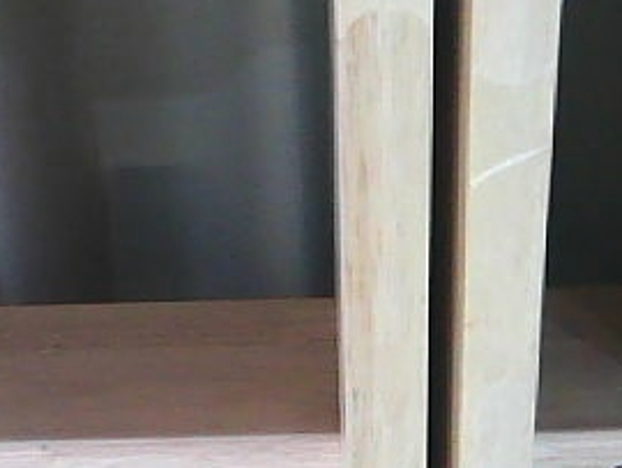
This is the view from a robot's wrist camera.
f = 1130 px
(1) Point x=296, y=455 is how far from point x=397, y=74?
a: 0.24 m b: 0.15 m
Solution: a: 0.24 m
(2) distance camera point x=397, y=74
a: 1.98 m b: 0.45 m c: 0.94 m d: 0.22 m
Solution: d: 0.22 m
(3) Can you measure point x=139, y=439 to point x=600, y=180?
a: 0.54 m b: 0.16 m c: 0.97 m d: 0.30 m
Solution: d: 0.30 m
